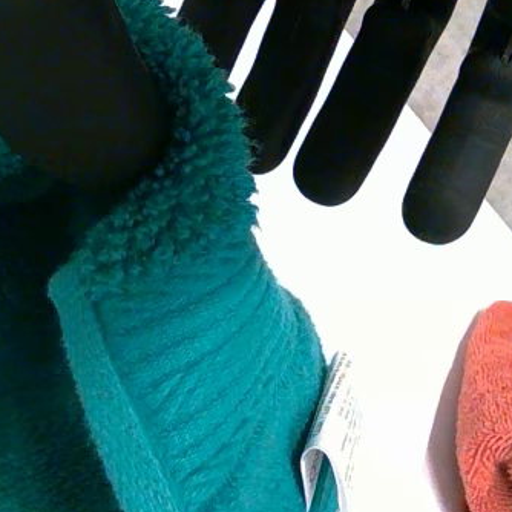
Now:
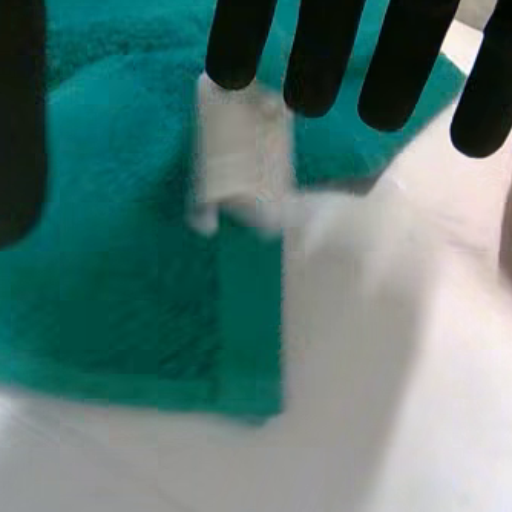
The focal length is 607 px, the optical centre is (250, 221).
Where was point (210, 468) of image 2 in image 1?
out of view
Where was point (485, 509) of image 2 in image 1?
out of view
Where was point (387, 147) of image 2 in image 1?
hidden
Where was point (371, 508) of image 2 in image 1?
out of view
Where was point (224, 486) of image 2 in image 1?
out of view
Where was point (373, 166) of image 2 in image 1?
hidden
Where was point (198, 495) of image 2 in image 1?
out of view
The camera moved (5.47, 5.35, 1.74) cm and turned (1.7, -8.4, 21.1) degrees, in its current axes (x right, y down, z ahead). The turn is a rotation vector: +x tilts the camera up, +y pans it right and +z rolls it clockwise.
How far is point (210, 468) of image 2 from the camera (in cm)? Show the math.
Match in image 1: out of view, so can't triangulate
Estimated depth ≈ 13.5 cm
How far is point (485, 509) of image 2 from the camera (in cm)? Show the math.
Match in image 1: out of view, so can't triangulate
Estimated depth ≈ 15.2 cm
